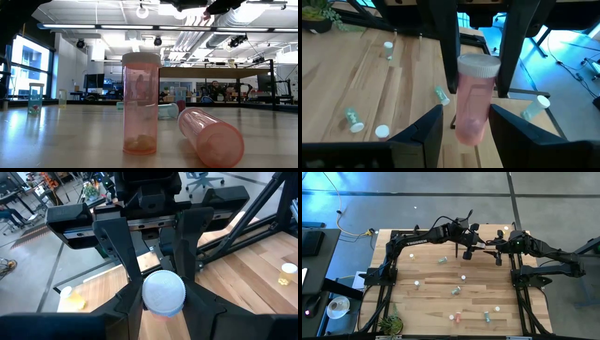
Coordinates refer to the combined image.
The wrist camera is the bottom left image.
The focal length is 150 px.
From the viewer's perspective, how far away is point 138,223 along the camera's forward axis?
162 millimetres

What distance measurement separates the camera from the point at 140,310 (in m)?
0.09

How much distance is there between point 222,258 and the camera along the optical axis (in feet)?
1.66

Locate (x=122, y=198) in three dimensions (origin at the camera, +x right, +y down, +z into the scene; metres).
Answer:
(-0.026, -0.056, 0.145)

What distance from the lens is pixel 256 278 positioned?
0.42 meters

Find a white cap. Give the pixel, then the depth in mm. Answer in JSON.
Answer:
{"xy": [163, 293], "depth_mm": 90}

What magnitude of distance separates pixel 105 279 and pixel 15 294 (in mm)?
2824

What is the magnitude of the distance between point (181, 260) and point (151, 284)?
0.229 feet

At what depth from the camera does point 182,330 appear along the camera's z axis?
0.39 meters

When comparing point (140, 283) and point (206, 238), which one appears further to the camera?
point (206, 238)

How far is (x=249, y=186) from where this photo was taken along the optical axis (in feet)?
7.96

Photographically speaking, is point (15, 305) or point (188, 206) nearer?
point (188, 206)

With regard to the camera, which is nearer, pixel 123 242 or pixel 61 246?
pixel 123 242

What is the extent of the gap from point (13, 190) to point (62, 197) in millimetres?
1219

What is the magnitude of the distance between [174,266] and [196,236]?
0.36 m

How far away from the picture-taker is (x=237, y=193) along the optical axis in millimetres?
149

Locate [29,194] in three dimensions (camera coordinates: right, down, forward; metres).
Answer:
(-3.855, -2.003, 4.772)

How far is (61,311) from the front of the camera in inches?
14.62
